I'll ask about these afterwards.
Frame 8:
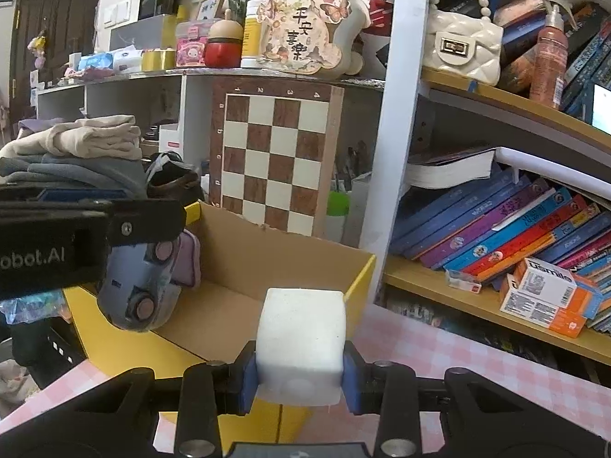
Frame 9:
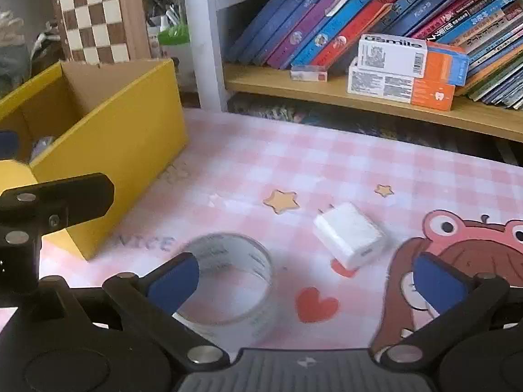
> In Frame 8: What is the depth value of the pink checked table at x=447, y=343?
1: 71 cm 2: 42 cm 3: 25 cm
2
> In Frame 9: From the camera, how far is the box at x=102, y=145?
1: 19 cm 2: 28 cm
2
